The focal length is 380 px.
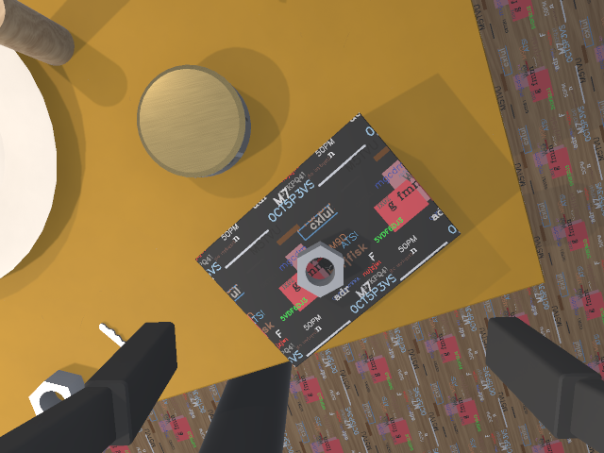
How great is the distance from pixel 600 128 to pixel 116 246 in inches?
55.09

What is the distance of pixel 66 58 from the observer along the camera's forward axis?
0.32 meters

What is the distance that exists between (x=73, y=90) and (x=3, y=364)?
0.878 feet

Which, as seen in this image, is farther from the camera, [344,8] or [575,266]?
[575,266]

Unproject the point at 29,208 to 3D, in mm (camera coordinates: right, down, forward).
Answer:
(-233, -16, 325)

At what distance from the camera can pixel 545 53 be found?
44.77 inches

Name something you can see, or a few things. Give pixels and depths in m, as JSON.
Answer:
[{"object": "nut", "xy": [326, 282], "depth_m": 0.268}, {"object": "box", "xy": [340, 214], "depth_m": 0.272}, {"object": "can", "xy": [192, 122], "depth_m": 0.290}, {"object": "cylinder", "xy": [34, 34], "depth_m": 0.274}]

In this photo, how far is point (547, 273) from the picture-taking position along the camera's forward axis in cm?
123.6

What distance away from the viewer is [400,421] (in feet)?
4.36

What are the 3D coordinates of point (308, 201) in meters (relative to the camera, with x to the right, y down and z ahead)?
(0.004, -0.018, 0.271)

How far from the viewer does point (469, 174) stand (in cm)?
32.4

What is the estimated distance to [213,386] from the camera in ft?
4.36

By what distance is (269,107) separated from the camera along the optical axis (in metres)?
0.32

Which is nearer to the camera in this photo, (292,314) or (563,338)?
(292,314)

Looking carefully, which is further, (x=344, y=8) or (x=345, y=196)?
(x=344, y=8)

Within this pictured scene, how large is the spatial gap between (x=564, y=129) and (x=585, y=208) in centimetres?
25.8

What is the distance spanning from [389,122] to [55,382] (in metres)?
0.38

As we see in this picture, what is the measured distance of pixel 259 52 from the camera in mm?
314
